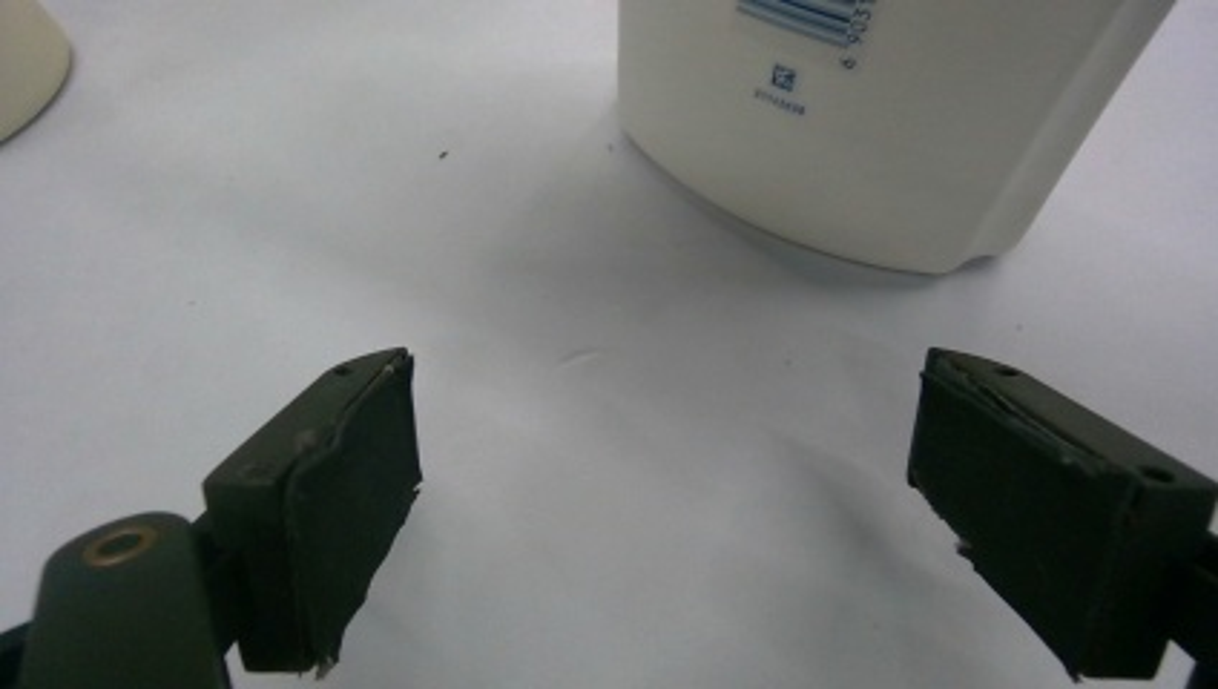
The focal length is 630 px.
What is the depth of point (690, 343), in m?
0.133
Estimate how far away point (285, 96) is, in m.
0.180
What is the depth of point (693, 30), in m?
0.116
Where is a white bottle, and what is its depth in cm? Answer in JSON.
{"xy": [877, 122], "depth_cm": 10.9}
